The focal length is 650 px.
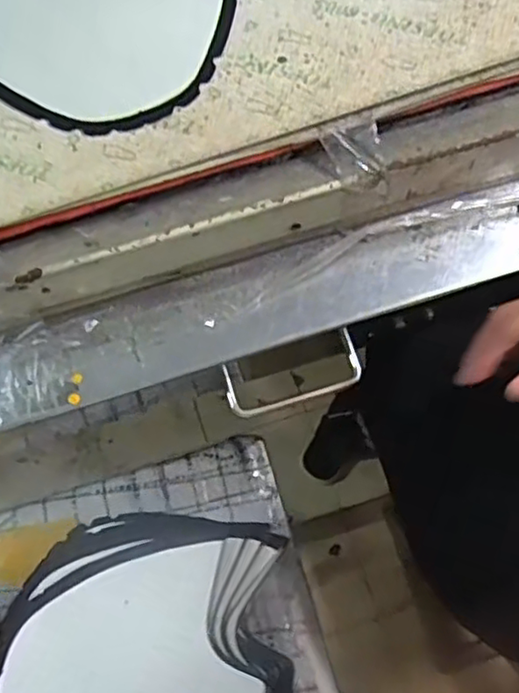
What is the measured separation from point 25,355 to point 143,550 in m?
0.171

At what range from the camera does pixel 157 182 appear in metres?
0.423

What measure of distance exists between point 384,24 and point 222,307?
0.219m

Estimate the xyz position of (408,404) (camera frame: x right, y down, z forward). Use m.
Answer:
(0.129, 0.052, 0.565)

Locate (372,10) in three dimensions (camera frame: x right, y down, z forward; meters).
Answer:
(0.076, -0.225, 0.458)

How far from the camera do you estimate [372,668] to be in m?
1.102

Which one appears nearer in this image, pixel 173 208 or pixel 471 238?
pixel 173 208

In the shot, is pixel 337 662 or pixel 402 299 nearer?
pixel 402 299

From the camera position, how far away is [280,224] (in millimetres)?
462

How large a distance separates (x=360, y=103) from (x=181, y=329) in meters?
0.194

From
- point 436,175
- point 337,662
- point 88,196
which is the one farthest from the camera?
point 337,662

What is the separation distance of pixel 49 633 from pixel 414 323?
368 millimetres

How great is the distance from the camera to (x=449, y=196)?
0.504 meters

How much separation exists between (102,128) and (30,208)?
71mm

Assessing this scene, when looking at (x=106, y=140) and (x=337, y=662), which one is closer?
(x=106, y=140)

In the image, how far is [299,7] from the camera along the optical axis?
46.1 cm

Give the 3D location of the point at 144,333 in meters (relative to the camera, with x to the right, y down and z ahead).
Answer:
(-0.085, -0.008, 0.481)

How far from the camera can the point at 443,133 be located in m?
0.444

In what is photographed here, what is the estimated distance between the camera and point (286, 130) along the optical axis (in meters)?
0.430

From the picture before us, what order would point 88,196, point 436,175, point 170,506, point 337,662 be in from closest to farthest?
point 88,196, point 436,175, point 170,506, point 337,662

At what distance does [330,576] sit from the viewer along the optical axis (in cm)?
114.7

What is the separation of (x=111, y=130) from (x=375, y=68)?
0.579ft

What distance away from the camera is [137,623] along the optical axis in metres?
0.467
